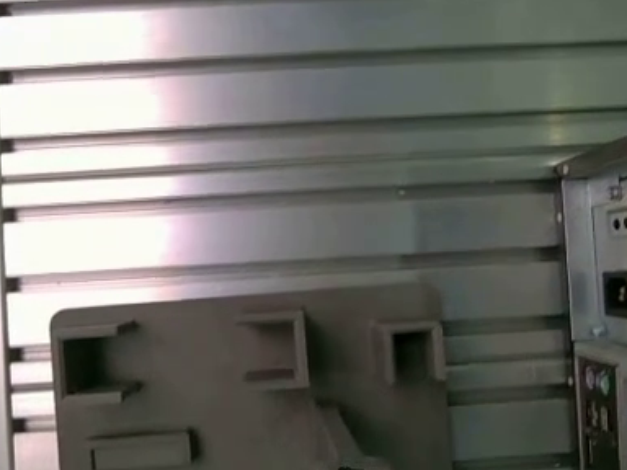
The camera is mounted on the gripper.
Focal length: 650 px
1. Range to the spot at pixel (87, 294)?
Approximately 0.361 metres
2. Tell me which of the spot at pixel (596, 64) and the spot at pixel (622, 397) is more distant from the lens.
The spot at pixel (596, 64)
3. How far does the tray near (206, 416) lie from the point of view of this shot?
Approximately 0.353 metres
